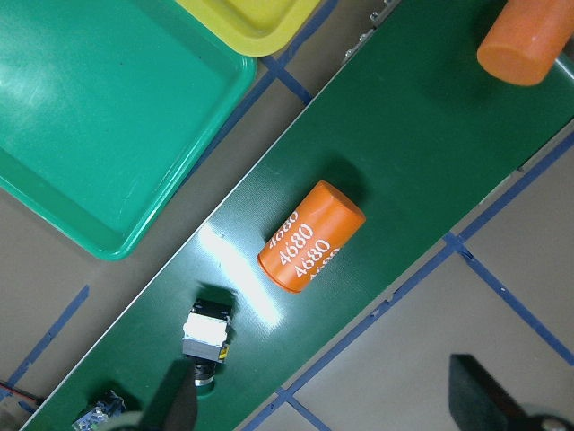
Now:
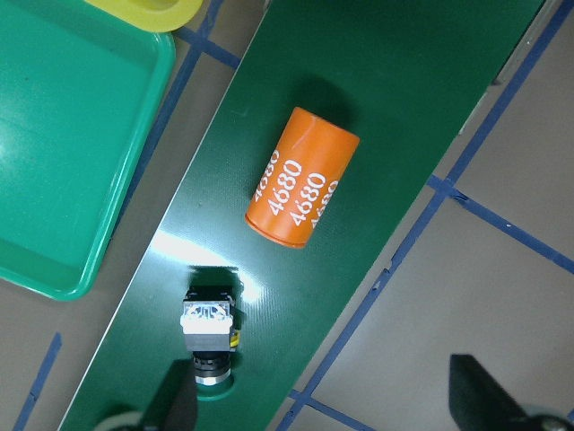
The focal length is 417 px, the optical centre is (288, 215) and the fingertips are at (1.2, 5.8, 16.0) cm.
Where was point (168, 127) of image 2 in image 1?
[230, 134]
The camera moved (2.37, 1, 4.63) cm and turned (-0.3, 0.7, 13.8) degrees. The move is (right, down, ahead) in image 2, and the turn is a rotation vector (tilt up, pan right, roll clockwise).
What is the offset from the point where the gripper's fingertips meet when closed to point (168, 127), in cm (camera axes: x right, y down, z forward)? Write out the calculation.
Same point in image 1: (230, 134)
Lens distortion: small
With the camera's turn undone = (230, 134) rotated by (0.3, -0.7, -13.8) degrees = (207, 148)
Disparity in x = 207 - 168 = 39 px
Pixels from centre = 207 - 288 = -81 px
Depth = (focal length * move right - pixels from centre * move ahead) / disparity = (417 * 2.37 - (-81) * 4.63) / 39 = (988.29 - (-375.03)) / 39 = 1363.32 / 39 = 35.0 cm
Right of the camera = (x - centre x) * depth / focal length = (168 - 288) * 35.0 / 417 = -10.1 cm
Down from the camera = (y - centre y) * depth / focal length = (127 - 215) * 35.0 / 417 = -7.4 cm
From the fingertips = (right, down, depth) - fingertips = (-10.1, -7.4, 35.0) - (1.2, 5.8, 16.0) = (-11.3, -13.2, 19.0) cm
Between the fingers? no
